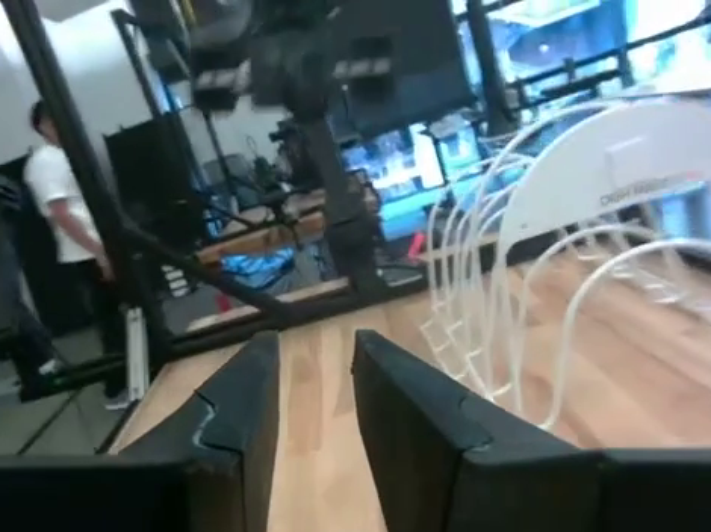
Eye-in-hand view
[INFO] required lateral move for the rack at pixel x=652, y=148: right
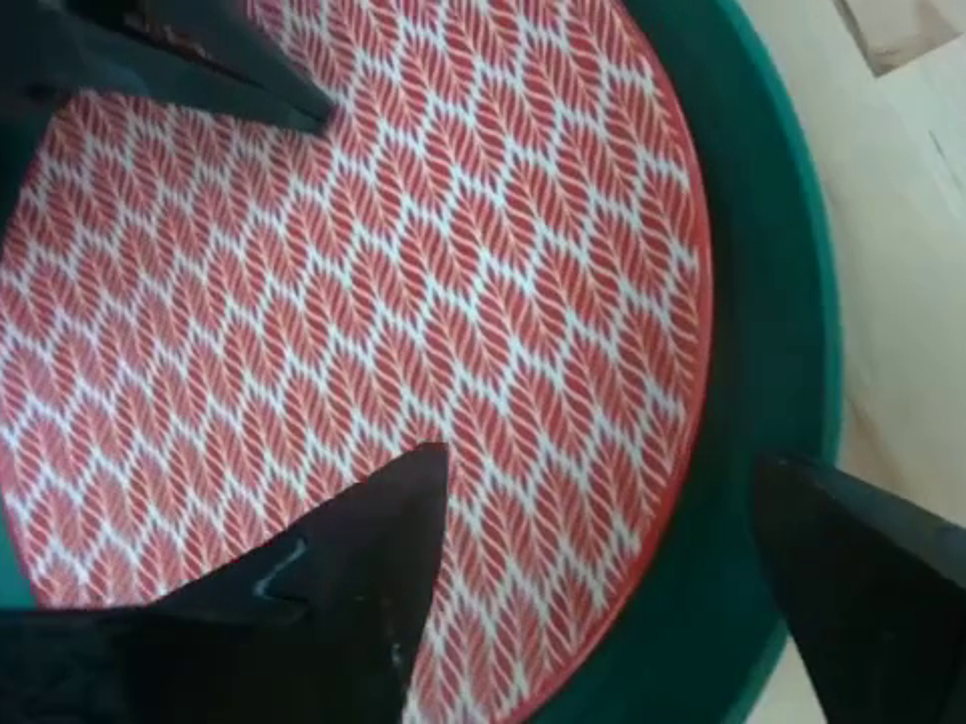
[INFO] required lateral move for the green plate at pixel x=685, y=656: right
